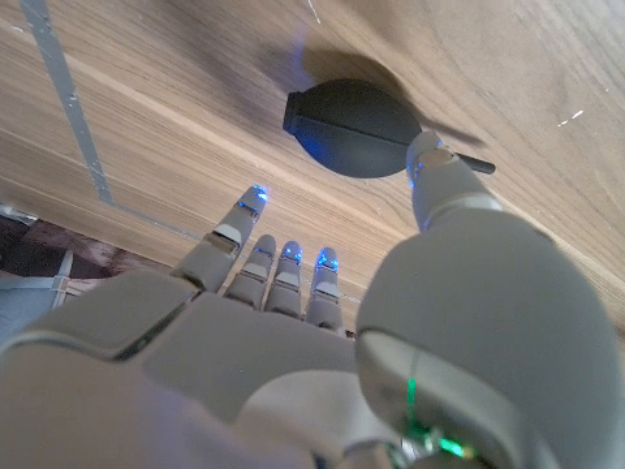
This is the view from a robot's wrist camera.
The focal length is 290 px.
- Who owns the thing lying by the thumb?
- Can't tell who owns it from the photo.
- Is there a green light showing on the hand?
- Yes, there's a green light near the bottom of the frame.
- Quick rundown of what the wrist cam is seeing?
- A grey robotic hand is reaching over a wood-grain surface, with blue light showing on several fingertips. A black bulb-shaped object with a thin nozzle lies near the thumb. There's also a grey strip of tape or line on the surface at the left.
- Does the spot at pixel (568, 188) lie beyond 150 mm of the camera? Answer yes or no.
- Yes.
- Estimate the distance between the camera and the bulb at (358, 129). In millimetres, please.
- 164 mm.
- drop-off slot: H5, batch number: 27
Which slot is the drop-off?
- Slot H5.
